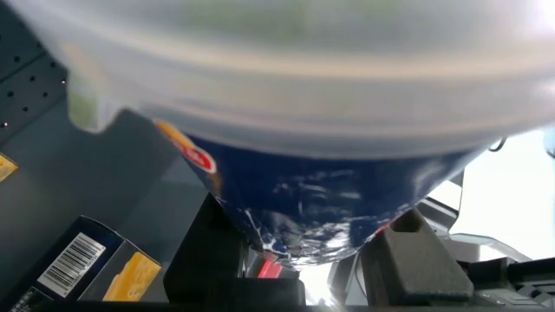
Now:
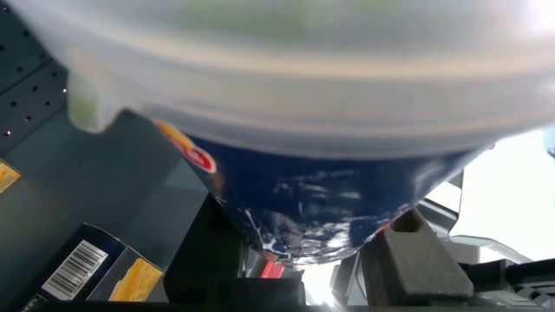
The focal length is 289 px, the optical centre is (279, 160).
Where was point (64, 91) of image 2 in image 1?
[63, 83]
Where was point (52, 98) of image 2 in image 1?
[50, 89]
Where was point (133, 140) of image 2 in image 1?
[131, 134]
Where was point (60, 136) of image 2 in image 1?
[57, 128]
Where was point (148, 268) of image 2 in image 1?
[146, 262]
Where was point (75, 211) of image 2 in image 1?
[72, 204]
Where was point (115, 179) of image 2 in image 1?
[113, 173]
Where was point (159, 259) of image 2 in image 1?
[158, 254]
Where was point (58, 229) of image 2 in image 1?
[55, 221]
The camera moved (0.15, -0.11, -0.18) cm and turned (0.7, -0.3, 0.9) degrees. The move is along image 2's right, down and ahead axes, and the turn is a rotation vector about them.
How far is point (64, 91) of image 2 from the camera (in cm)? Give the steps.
Same point in image 1: (63, 83)
Lens distortion: small
Without the rotation = (63, 83) rotated by (-0.7, 0.3, -0.9) degrees = (65, 90)
Disparity in x = 65 - 64 = 1 px, too small to triangulate
Estimated depth ≈ 32.7 cm
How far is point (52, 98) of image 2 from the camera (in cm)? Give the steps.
Same point in image 1: (50, 89)
Lens distortion: small
Without the rotation = (50, 89) rotated by (-0.7, 0.3, -0.9) degrees = (52, 97)
Disparity in y = 97 - 98 = -1 px, too small to triangulate
Estimated depth ≈ 31.6 cm
